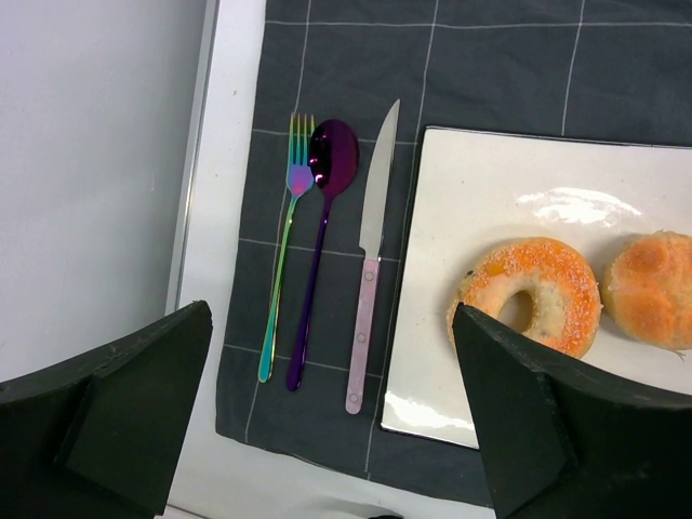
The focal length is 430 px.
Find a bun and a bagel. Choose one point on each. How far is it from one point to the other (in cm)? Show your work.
Bun: pixel (651, 285), depth ≈ 23.7 cm
Bagel: pixel (532, 292), depth ≈ 26.0 cm
Offset in the image plane ≈ 5.8 cm
Depth offset = 26.0 - 23.7 = 2.3 cm
Straight-line distance = √(offset in the image plane² + depth offset²) = √(5.8² + 2.3²) = 6.2 cm
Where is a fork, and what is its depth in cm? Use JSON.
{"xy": [283, 239], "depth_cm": 33.5}
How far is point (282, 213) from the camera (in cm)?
33.8
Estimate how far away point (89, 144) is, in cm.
36.0
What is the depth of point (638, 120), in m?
0.272
